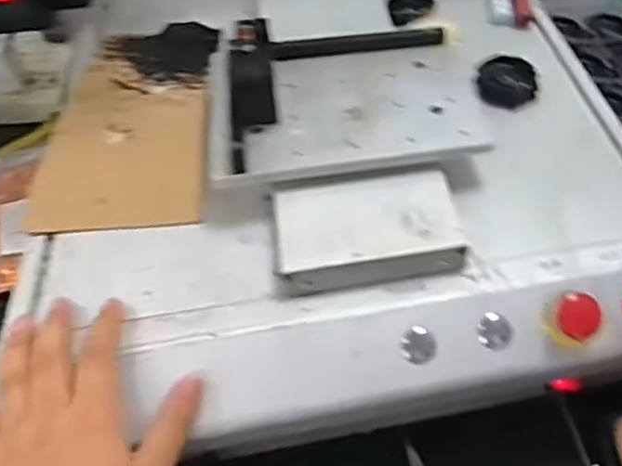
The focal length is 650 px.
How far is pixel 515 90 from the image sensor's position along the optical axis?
0.52 m

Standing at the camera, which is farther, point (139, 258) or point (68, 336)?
point (139, 258)

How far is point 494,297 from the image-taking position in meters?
0.41

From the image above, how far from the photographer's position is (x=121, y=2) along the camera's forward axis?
27.06 inches

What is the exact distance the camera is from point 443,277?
0.42 m

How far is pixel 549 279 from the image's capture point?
41.6 cm

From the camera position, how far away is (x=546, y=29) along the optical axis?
23.55 inches

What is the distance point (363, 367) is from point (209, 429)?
0.308 ft

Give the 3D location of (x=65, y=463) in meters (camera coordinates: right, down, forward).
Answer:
(-0.123, 0.117, 0.372)

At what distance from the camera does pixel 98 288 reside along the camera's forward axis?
1.450ft

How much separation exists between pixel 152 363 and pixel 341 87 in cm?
24.0

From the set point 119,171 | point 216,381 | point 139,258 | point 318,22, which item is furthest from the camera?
point 318,22

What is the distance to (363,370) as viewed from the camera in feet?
1.33

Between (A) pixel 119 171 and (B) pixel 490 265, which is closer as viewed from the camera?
(B) pixel 490 265

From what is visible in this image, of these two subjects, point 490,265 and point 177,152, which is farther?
point 177,152

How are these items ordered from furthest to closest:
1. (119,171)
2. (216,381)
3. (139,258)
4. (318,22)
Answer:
(318,22)
(119,171)
(139,258)
(216,381)

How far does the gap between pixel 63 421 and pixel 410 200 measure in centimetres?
23.8

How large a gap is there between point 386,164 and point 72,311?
21.8 centimetres

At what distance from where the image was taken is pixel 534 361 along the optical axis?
401 mm

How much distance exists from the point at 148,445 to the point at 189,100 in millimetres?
278

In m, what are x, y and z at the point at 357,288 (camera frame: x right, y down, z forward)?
(0.031, 0.034, 0.419)

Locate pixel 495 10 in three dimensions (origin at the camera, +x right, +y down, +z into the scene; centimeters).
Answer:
(18.5, -22.4, 61.9)

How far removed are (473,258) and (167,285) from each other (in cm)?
19.9
